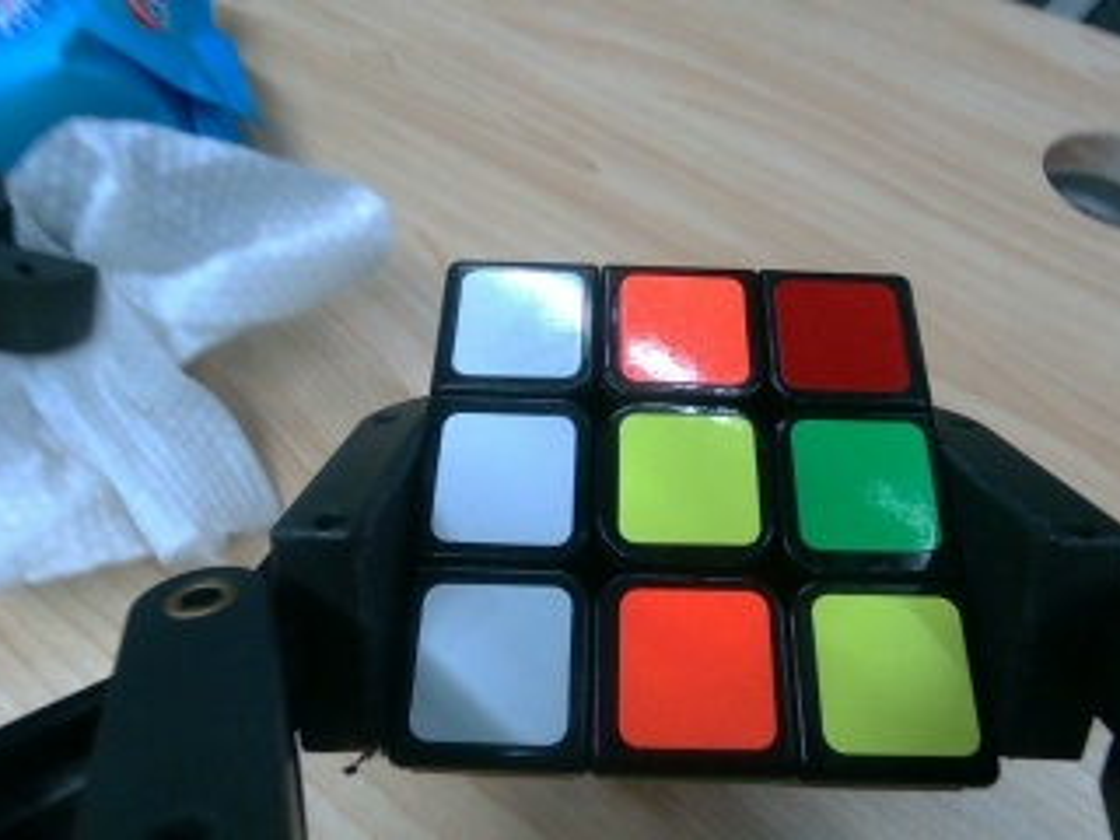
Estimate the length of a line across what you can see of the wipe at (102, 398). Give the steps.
Actual size ≈ 10.4 cm
Edge pixels: (28, 579), (208, 142)
Size in the image = √((208 − 28)² + (579 − 142)²) = 473 px
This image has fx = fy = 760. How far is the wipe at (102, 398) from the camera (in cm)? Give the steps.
Depth = focal length × actual size ÷ size in the image = 760 × 10.4 ÷ 473 = 16.7 cm
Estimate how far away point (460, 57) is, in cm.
28.5
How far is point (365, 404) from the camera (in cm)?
20.0
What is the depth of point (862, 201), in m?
0.244
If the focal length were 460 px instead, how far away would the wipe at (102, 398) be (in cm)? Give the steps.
Depth = focal length × actual size ÷ size in the image = 460 × 10.4 ÷ 473 = 10.1 cm
